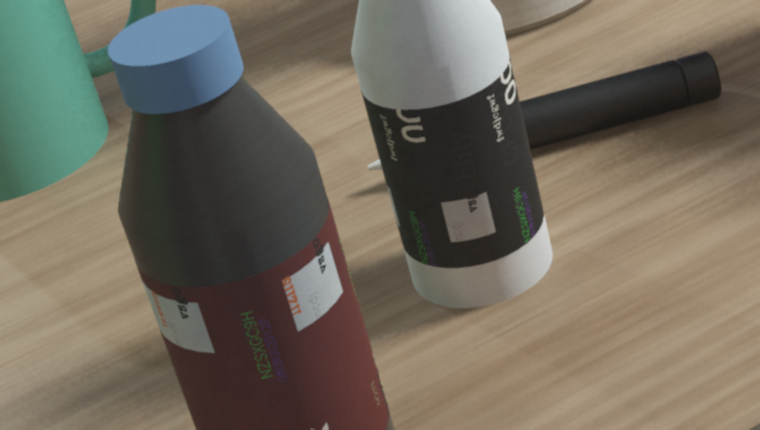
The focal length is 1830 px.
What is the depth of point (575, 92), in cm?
62.0
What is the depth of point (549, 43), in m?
0.692
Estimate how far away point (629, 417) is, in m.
0.496
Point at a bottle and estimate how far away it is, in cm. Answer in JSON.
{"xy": [237, 239], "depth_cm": 43.8}
